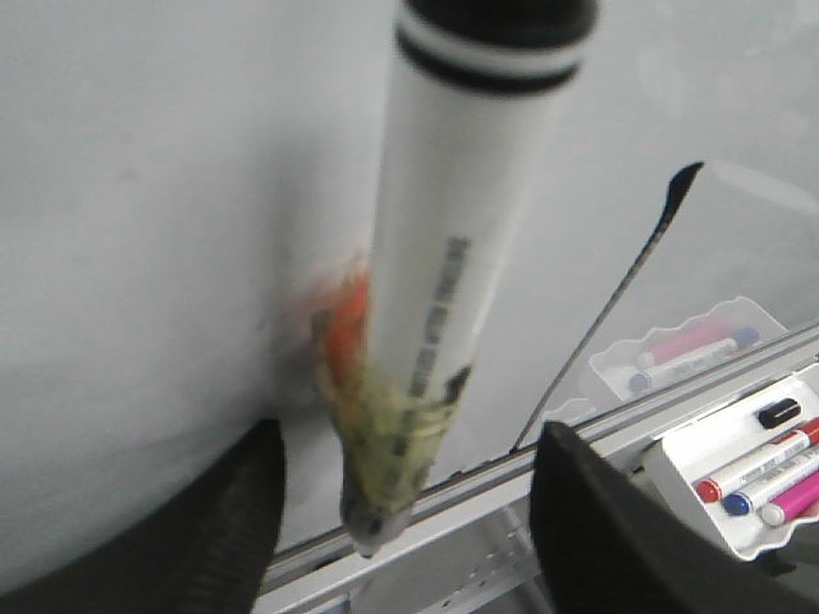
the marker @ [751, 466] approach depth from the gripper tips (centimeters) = 28
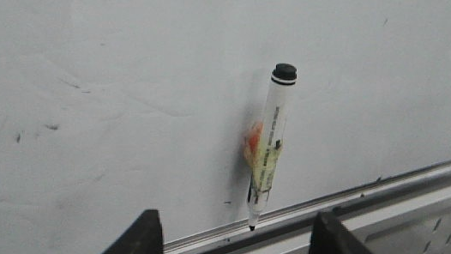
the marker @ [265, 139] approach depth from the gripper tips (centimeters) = 15
